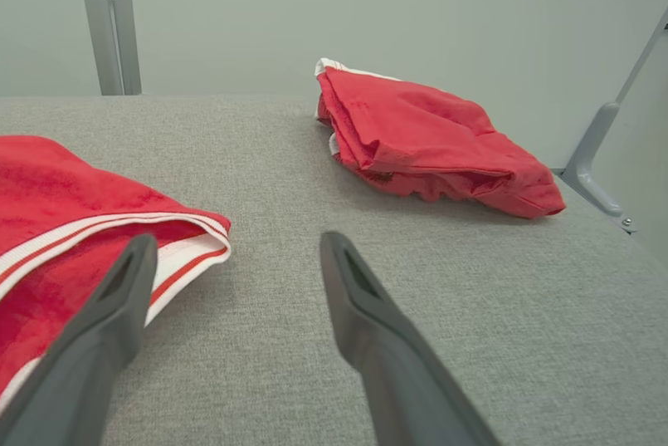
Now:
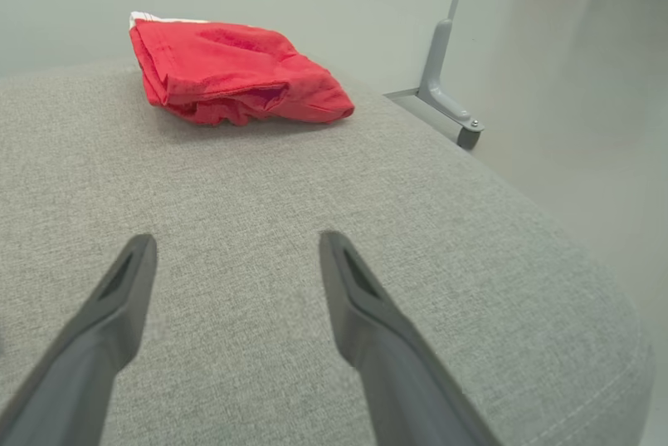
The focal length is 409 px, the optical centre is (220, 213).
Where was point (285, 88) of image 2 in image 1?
[505, 177]
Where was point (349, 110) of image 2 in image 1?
[559, 209]
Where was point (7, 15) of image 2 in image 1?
[166, 31]
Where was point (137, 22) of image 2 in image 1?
[327, 69]
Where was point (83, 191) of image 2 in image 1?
[265, 246]
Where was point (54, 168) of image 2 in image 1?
[233, 211]
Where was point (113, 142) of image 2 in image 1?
[291, 194]
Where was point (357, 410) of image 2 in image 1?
out of view
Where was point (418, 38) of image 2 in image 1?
[577, 117]
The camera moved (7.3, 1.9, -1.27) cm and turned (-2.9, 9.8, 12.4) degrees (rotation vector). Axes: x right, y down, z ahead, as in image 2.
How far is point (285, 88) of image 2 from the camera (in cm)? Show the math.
In image 1: (505, 177)
Lens distortion: small
Corrected for the turn = (505, 177) rotated by (2.9, -9.8, -12.4) degrees = (399, 112)
Disparity in x = 399 - 285 = 114 px
Pixels from centre = 399 - 220 = 179 px
Depth = (focal length × move right - pixels from centre × move ahead) / disparity = (409 × 7.3 - 179 × (-1.27)) / 114 = (2985.7 - (-227.33)) / 114 = 3213.03 / 114 = 28.2 cm
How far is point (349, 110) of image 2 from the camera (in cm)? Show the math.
In image 1: (559, 209)
Lens distortion: too large to triangulate
Estimated depth ≈ 31.8 cm
